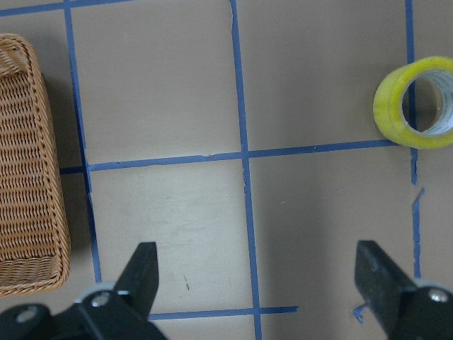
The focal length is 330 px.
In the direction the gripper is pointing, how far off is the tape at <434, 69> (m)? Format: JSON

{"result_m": 0.283}

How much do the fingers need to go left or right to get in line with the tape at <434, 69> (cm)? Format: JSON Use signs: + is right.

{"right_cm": 23.3}

